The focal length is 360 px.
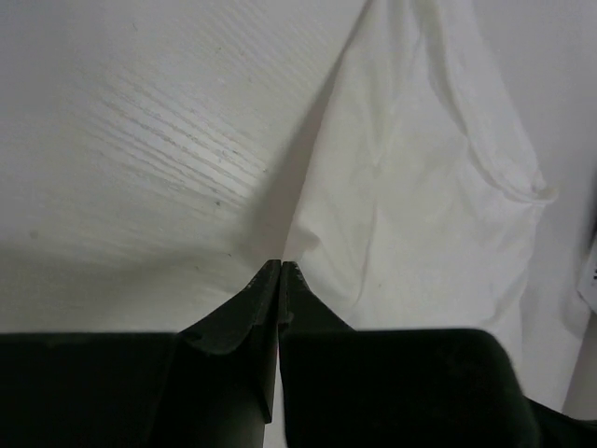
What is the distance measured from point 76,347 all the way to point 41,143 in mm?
113

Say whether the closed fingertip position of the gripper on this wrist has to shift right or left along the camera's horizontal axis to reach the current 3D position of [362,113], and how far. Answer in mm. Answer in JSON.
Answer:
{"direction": "right", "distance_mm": 45}

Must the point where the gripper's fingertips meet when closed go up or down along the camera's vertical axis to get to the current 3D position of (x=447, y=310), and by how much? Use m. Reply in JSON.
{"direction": "down", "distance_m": 0.052}

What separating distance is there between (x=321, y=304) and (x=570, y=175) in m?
0.505

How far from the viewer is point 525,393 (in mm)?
490

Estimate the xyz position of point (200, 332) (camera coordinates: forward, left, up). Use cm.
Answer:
(7.6, 1.9, -2.2)

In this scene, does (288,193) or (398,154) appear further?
(398,154)

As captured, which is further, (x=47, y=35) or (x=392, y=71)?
(x=392, y=71)

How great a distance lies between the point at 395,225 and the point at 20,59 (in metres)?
0.208

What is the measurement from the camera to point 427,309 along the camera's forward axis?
28.5cm

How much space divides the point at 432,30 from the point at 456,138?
79 millimetres

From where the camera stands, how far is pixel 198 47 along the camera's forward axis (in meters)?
0.144

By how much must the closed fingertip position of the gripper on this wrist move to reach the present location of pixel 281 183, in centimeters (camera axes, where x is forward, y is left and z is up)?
(3.0, 0.0, 3.9)

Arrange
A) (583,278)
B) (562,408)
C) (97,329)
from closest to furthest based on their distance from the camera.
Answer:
1. (97,329)
2. (583,278)
3. (562,408)

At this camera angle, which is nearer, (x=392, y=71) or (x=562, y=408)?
(x=392, y=71)

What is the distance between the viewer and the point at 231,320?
85mm

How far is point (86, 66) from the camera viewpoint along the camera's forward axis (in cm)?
12.2

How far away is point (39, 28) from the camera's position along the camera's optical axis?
11.3cm

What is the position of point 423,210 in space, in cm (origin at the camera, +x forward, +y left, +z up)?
(26.0, -9.5, 1.3)

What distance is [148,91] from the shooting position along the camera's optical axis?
0.136 meters

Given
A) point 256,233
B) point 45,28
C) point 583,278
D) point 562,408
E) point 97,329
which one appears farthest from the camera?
point 562,408

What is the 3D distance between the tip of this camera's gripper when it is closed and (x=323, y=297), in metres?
0.063

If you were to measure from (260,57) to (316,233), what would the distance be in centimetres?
9.0

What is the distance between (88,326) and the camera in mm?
136

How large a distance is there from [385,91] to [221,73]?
4.17 inches

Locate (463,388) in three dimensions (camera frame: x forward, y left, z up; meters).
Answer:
(0.030, -0.014, -0.013)

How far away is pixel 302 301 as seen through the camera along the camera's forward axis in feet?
0.319
